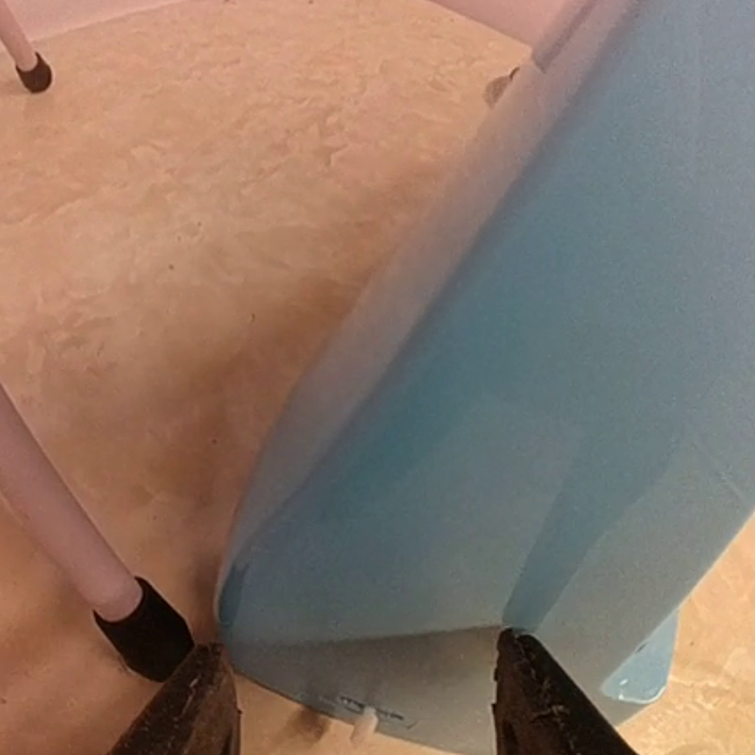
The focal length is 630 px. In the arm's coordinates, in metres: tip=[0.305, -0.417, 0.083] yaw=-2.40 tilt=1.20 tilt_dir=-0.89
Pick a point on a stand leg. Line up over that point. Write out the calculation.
Stand leg: pixel (151, 635)
Where the gripper would land: (320, 730)
Gap right in the image ≈ -0.045 m
Gap up in the image ≈ 0.016 m
Image right, in the arm's axes = (cos(yaw), sin(yaw)) = (cos(-2.40), sin(-2.40)) = (-0.737, -0.675)
Image up, in the arm's axes = (-sin(yaw), cos(yaw)) = (0.675, -0.737)
Move = gap right × image right + gap up × image up = -0.045 × (-0.737, -0.675) + 0.016 × (0.675, -0.737) = (0.044, 0.019) m
Target = tip + move = (0.305, -0.417) + (0.044, 0.019) = (0.349, -0.398) m
Distance to move = √(0.044² + 0.019²) = 0.048 m
Already lined up (within 0.02 m)? 0.048 ≥ 0.02, so no
